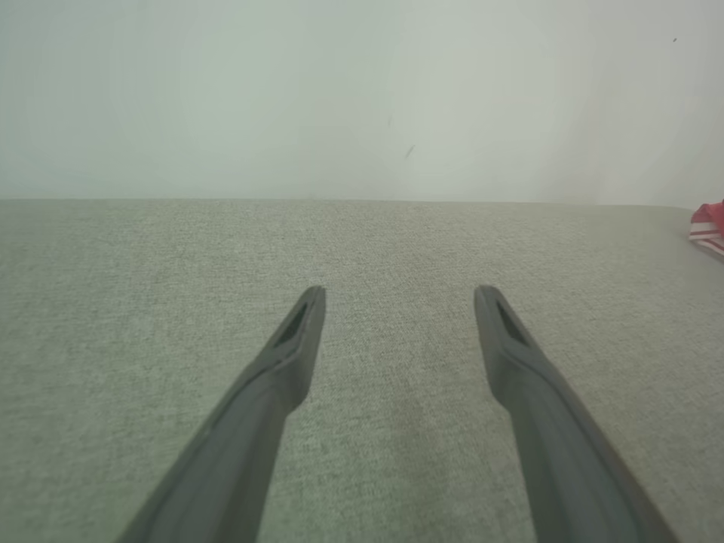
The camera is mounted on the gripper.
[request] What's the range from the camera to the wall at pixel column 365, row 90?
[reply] Roughly 41.9 cm
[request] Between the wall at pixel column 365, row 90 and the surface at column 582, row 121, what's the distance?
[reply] Roughly 33.7 cm
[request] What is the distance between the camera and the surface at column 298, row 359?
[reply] Roughly 8.2 cm
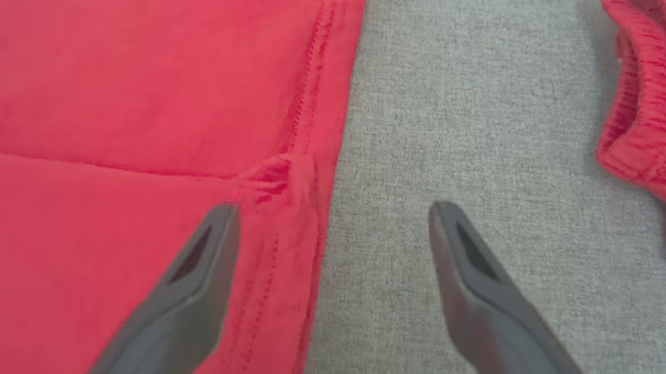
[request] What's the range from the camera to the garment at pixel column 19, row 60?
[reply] Roughly 19.2 cm
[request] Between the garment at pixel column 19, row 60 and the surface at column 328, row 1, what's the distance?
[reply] Roughly 12.3 cm
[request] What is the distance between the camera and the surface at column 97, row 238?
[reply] Roughly 15.1 cm
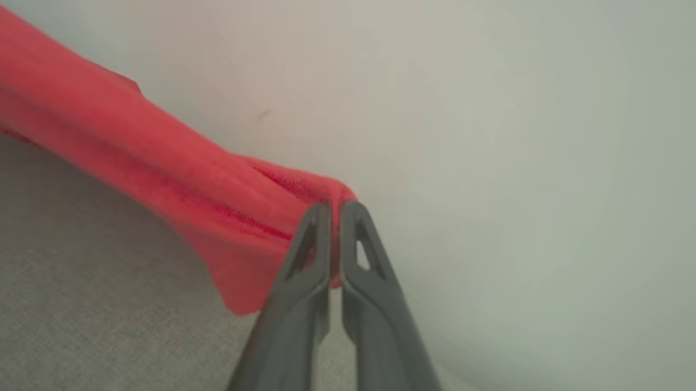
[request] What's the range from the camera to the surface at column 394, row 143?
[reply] Roughly 33.3 cm
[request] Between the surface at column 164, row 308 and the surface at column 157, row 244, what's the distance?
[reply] Roughly 4.2 cm
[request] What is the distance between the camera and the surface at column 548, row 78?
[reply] Roughly 27.1 cm
